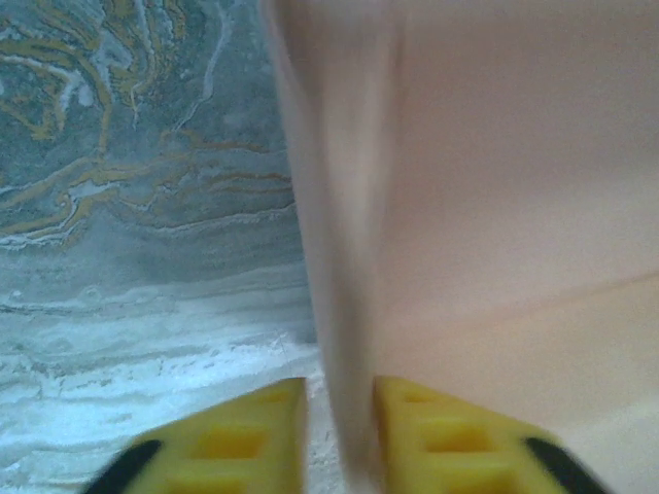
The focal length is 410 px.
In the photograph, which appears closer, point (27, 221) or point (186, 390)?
point (27, 221)

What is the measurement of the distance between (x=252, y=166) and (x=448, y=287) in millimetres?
66

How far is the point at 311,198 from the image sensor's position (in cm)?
10.8

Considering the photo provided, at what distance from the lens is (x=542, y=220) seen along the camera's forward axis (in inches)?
4.52

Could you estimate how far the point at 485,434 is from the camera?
6.4 centimetres

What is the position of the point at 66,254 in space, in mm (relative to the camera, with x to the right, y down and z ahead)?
(-68, 2, 101)

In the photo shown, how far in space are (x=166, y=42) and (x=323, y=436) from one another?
123 mm

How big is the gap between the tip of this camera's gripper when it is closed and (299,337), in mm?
32

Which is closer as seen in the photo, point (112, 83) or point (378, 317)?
point (112, 83)

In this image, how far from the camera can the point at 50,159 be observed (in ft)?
0.31

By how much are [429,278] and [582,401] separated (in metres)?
0.09

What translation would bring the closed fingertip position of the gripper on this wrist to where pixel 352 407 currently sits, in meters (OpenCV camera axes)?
(0.004, 0.012, 0.027)

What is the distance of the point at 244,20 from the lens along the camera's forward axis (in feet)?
0.32

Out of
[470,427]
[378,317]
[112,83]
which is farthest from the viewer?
[378,317]

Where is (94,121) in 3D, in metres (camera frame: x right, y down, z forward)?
(-0.057, -0.030, 0.095)

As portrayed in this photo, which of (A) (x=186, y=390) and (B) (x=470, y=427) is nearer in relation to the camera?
(B) (x=470, y=427)

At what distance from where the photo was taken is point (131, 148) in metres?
0.10

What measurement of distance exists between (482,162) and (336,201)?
0.132ft

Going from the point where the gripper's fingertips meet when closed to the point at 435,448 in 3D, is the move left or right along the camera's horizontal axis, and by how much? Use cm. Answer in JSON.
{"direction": "right", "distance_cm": 1.7}

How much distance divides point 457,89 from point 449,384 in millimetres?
90

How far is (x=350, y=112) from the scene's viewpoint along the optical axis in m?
0.10

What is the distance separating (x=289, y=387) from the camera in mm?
83

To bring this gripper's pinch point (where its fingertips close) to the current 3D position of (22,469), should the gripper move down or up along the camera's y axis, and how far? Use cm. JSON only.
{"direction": "down", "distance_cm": 2.7}

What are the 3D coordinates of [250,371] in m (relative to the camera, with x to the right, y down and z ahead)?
(-0.025, 0.037, 0.121)

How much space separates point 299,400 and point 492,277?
0.07m

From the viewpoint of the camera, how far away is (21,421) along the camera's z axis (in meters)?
0.11

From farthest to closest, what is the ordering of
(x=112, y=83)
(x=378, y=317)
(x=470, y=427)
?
(x=378, y=317)
(x=112, y=83)
(x=470, y=427)
